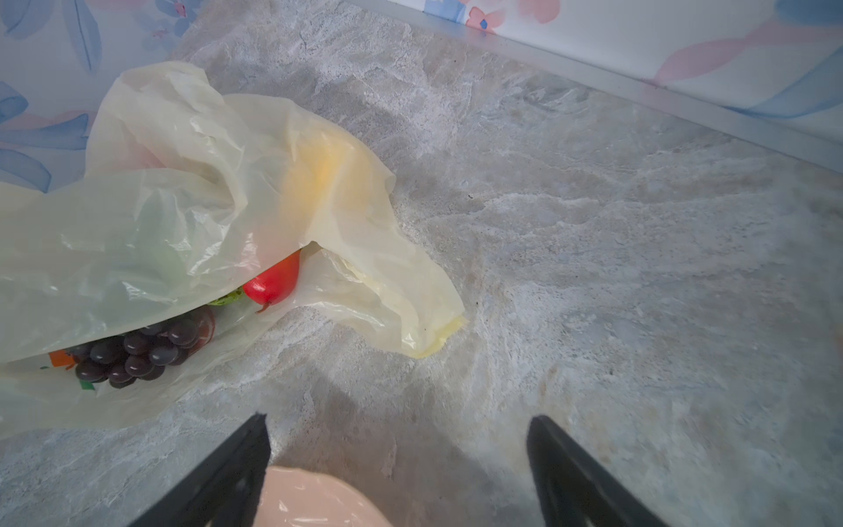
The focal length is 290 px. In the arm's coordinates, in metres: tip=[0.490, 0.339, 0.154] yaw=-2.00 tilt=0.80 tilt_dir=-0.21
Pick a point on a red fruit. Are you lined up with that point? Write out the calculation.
Red fruit: at (270, 286)
Where the gripper would land if it went straight down: (442, 395)
Gap right in the picture ≈ -0.129 m
Gap up in the picture ≈ 0.073 m
Picture right, in the arm's axes = (cos(yaw), sin(yaw)) = (cos(-2.00), sin(-2.00)) = (-0.416, -0.909)
Picture up, in the arm's axes = (-sin(yaw), cos(yaw)) = (0.909, -0.416)
Move = gap right × picture right + gap up × picture up = -0.129 × (-0.416, -0.909) + 0.073 × (0.909, -0.416) = (0.120, 0.087) m
New position = tip + move = (0.490, 0.339) + (0.120, 0.087) = (0.610, 0.426) m
Length of the move = √(0.120² + 0.087²) = 0.148 m
Lined up (within 0.02 m)? 0.148 ≥ 0.02, so no
